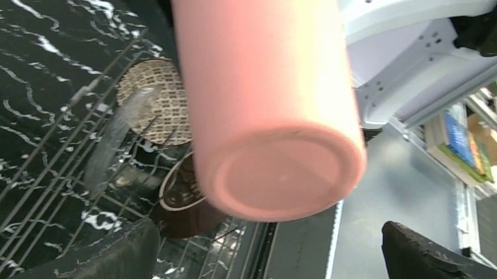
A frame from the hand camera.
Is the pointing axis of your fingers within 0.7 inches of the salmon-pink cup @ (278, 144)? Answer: no
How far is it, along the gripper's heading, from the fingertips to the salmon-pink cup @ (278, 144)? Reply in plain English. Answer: Counting only the direction the gripper points, the salmon-pink cup @ (278, 144) is ahead of the jaw tips by 0.8 centimetres.
